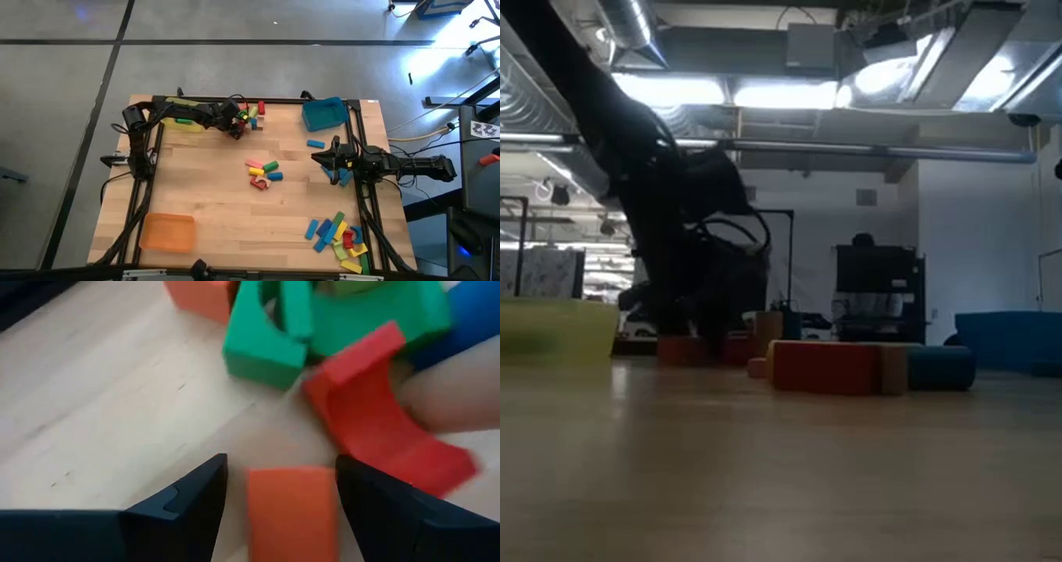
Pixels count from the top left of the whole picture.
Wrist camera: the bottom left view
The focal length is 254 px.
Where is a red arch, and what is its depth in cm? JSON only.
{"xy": [383, 414], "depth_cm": 9.9}
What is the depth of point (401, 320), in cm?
10.2
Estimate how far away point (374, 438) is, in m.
0.099
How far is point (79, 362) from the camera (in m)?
0.114
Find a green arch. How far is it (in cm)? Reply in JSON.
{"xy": [265, 339], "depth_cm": 8.9}
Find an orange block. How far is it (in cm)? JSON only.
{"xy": [294, 512], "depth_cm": 8.4}
